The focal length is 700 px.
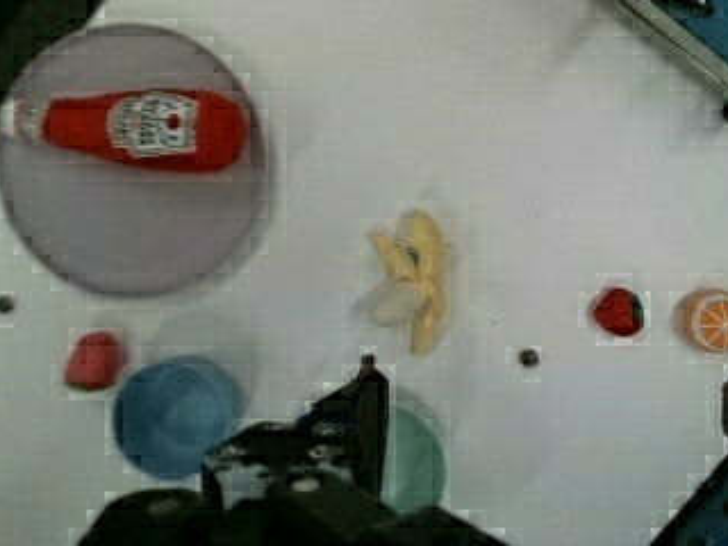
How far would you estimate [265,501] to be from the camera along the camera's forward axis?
106mm

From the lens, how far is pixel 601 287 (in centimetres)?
57.9

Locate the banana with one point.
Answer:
[412,278]

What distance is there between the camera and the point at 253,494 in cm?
10.8

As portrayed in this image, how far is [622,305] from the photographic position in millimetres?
571

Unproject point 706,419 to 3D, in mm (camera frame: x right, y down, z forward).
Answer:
(290, 125, 577)

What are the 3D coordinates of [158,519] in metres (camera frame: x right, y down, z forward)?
(-0.027, 0.033, 0.096)

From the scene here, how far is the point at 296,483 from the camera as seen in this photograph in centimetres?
10.4

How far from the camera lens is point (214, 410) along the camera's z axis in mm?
596

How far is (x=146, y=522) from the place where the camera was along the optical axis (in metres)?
0.095

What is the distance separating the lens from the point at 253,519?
0.104 metres
